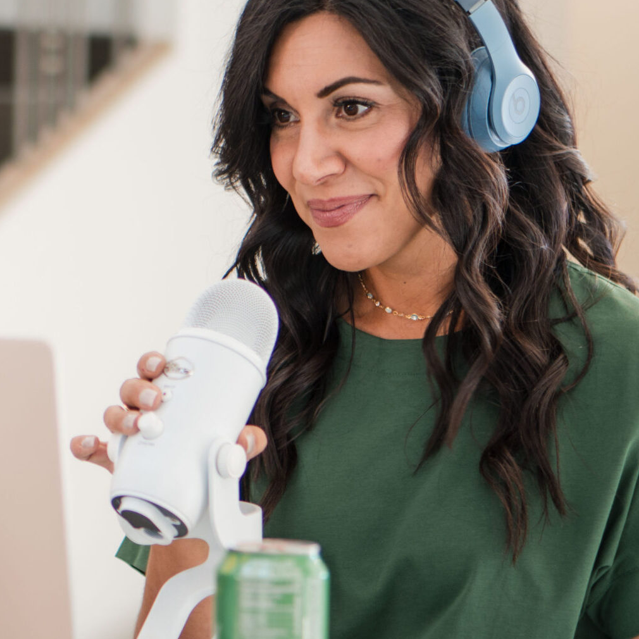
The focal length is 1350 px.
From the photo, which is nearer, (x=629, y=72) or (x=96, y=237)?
(x=96, y=237)

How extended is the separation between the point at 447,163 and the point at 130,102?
217cm

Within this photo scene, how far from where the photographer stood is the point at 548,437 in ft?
4.35

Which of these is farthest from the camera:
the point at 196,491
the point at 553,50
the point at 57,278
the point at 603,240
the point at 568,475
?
the point at 553,50

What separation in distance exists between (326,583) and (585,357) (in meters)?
0.64

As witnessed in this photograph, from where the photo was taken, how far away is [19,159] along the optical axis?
3386 mm

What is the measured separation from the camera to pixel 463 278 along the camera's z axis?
56.1 inches

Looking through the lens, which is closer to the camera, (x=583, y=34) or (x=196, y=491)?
(x=196, y=491)

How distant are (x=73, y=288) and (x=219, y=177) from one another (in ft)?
6.10

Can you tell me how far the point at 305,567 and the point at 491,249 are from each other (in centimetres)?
74

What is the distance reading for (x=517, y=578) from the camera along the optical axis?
1.29m

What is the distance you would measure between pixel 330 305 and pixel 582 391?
33 cm

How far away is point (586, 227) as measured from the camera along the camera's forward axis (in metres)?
1.55

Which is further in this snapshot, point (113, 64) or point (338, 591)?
point (113, 64)

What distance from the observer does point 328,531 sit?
139 centimetres

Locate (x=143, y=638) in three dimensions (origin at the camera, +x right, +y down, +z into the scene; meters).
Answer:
(-0.14, 0.24, 1.05)

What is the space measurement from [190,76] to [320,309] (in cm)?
216

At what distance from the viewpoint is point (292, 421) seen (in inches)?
57.1

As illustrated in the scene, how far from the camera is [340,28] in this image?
4.60 ft

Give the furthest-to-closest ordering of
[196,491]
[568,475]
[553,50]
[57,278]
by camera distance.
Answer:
[553,50], [57,278], [568,475], [196,491]

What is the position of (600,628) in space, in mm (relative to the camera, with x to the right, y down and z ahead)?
(278, 306, 1343)

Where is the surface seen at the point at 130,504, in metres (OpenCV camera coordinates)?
(-0.13, 0.13, 0.96)

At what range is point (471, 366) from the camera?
1.39 metres
